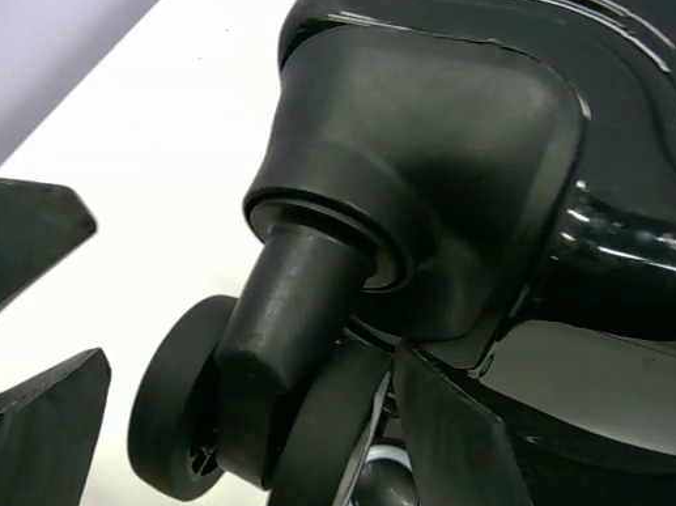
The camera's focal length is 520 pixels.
> Please report the distance between the fingertips and the caster wheel near (170, 445). Give it in centimeters. A rough figure will do. Write numbers in words.
four centimetres
